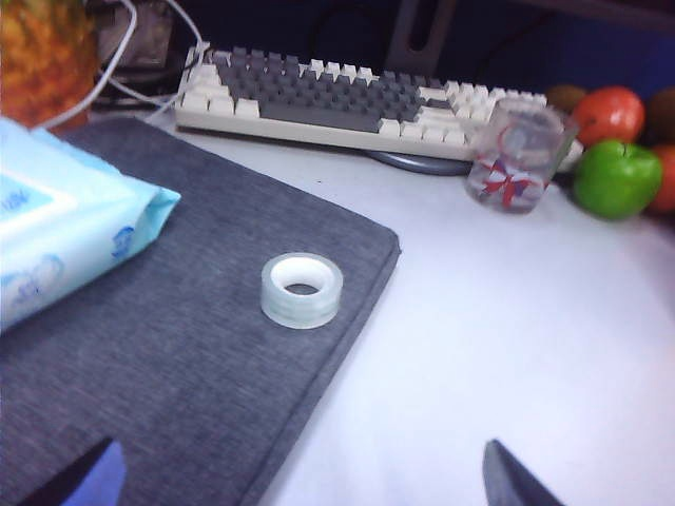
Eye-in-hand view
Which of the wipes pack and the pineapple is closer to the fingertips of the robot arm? I'd say the wipes pack.
